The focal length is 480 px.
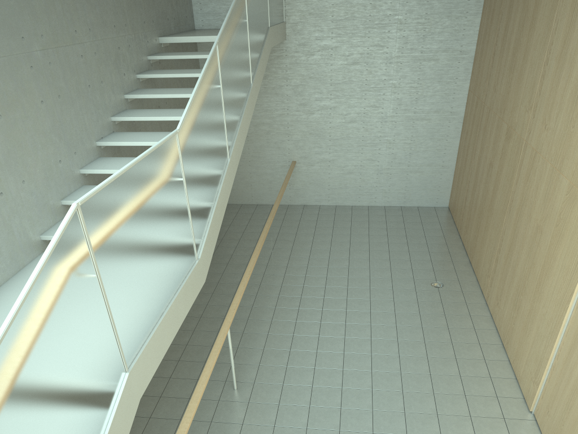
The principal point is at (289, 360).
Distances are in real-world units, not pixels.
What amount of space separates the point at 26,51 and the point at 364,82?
5980 millimetres

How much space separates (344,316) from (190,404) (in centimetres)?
313

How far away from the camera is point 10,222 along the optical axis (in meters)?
4.01

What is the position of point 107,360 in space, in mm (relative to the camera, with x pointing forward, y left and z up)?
(2622, 992, 3)

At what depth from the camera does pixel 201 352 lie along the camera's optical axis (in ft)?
19.1

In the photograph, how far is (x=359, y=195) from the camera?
9.54m

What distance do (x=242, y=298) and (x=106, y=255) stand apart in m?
4.29

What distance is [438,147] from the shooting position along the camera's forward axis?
8840mm

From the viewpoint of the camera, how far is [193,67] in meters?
8.20

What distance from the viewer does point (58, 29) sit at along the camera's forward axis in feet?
14.8

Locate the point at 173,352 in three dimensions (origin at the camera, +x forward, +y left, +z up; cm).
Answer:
(582, 141, 9)

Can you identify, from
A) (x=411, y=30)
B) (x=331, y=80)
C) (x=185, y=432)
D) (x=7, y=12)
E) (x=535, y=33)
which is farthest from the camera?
(x=331, y=80)

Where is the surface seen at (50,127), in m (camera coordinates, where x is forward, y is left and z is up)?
(4.47, 2.22, 2.17)

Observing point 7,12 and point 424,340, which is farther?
point 424,340

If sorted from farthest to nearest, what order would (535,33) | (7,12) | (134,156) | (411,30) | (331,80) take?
1. (331,80)
2. (411,30)
3. (134,156)
4. (535,33)
5. (7,12)

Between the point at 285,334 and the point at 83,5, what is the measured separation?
4.05 meters

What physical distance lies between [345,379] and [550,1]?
4344 millimetres

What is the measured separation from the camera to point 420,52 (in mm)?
8003

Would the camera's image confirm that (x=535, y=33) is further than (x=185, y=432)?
Yes

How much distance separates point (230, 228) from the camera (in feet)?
29.2

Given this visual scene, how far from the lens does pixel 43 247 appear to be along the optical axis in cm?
445

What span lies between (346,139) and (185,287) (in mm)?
6571

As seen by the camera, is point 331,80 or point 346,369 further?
point 331,80
